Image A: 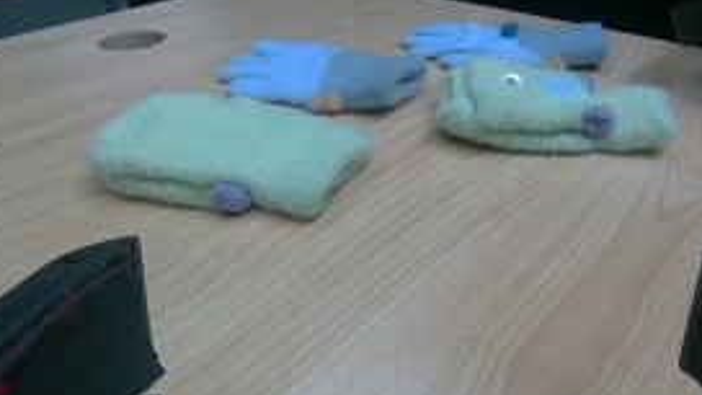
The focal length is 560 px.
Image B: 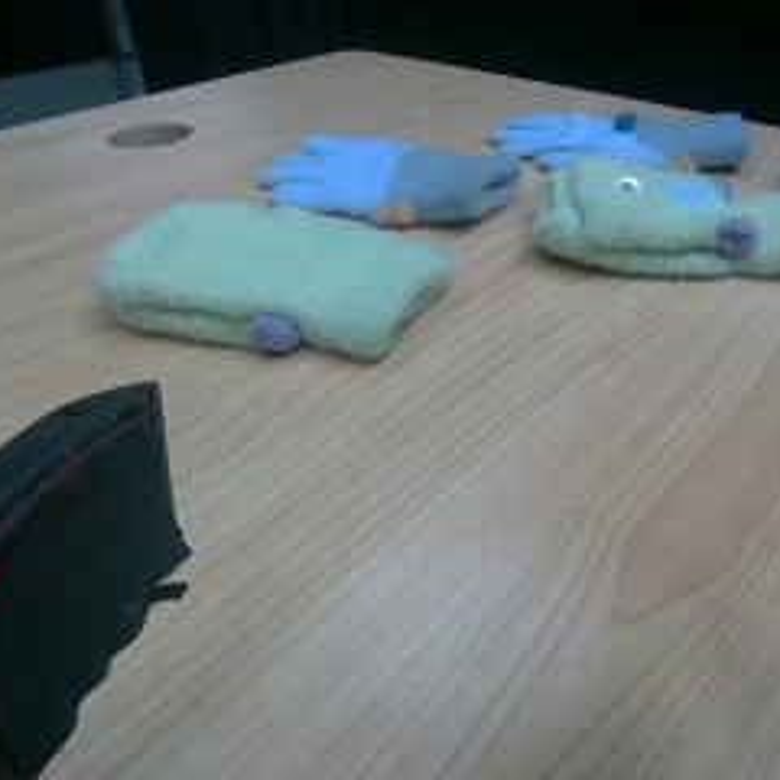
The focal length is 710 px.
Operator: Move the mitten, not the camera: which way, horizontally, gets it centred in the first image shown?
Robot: Right
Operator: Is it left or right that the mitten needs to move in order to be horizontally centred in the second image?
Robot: Right
